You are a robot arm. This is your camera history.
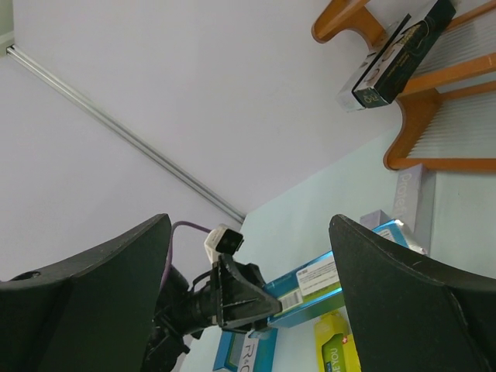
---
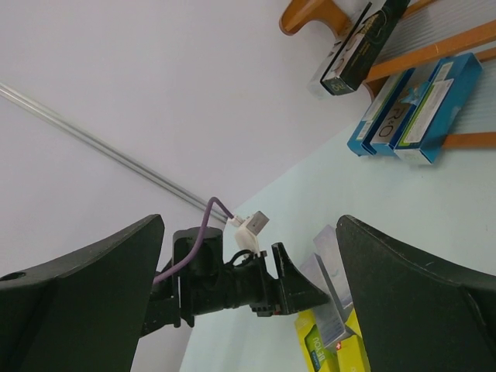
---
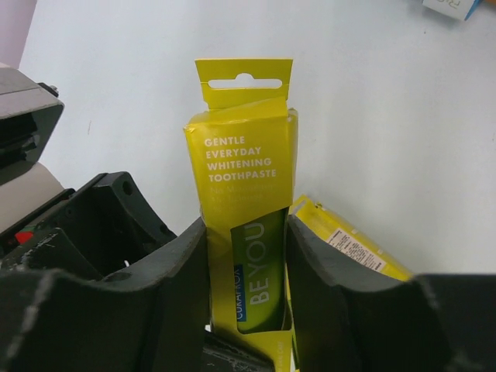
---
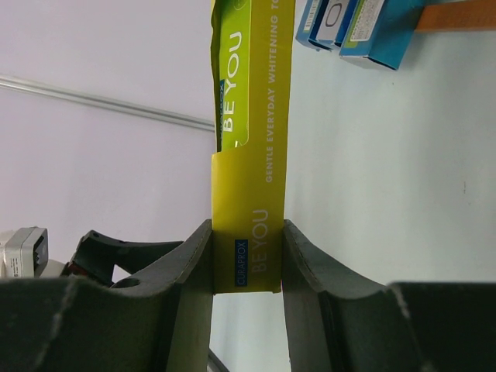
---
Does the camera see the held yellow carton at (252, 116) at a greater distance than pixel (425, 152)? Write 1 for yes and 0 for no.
0

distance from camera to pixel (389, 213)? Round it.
11 in

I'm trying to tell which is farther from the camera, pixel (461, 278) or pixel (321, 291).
pixel (461, 278)

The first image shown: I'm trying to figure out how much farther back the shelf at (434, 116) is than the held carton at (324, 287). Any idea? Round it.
10 in

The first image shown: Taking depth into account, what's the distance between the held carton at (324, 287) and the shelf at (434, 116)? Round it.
18 in

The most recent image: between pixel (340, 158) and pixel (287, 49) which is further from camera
pixel (340, 158)

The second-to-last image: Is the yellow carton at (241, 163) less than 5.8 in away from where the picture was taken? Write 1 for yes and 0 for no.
1

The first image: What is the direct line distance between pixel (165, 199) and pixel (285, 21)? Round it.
27 in

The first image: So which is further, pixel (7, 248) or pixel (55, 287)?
pixel (7, 248)

